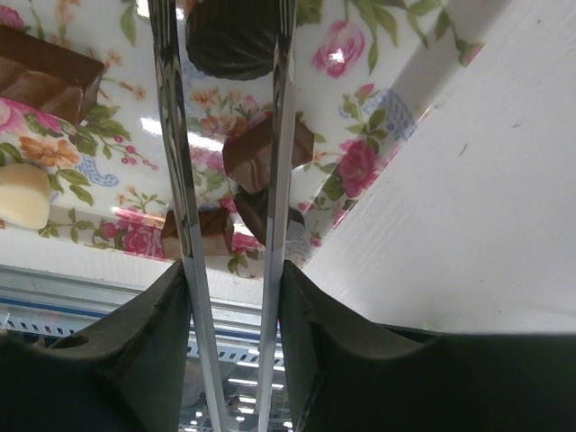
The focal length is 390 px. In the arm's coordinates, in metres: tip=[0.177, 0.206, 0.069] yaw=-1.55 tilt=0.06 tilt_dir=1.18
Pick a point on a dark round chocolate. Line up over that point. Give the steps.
Dark round chocolate: at (231, 40)
Spot straight below the gripper: (240, 197)
Error right in the picture ≈ -0.003 m
Error up in the picture ≈ 0.071 m
Picture right, in the arm's axes = (cos(yaw), sin(yaw)) = (cos(-1.55), sin(-1.55)) = (0.021, -1.000)
Picture up, in the arm's axes = (-sin(yaw), cos(yaw)) = (1.000, 0.021)
Move = error right · picture right + error up · picture up = -0.003 · (0.021, -1.000) + 0.071 · (1.000, 0.021) = (0.071, 0.004) m
Goal = tip + move = (0.177, 0.206) + (0.071, 0.004) = (0.248, 0.210) m
Distance to move = √(0.071² + 0.004²) = 0.071 m
Lined up already (within 0.02 m)? 0.071 ≥ 0.02, so no
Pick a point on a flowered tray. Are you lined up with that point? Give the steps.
Flowered tray: at (380, 51)
Spot straight below the gripper: (240, 197)
Error right in the picture ≈ 0.047 m
Error up in the picture ≈ 0.061 m
Picture right, in the arm's axes = (cos(yaw), sin(yaw)) = (cos(-1.55), sin(-1.55)) = (0.021, -1.000)
Picture up, in the arm's axes = (-sin(yaw), cos(yaw)) = (1.000, 0.021)
Move = error right · picture right + error up · picture up = 0.047 · (0.021, -1.000) + 0.061 · (1.000, 0.021) = (0.062, -0.046) m
Goal = tip + move = (0.177, 0.206) + (0.062, -0.046) = (0.239, 0.160) m
Distance to move = √(0.062² + (-0.046)²) = 0.077 m
Lined up (within 0.02 m)? 0.077 ≥ 0.02, so no
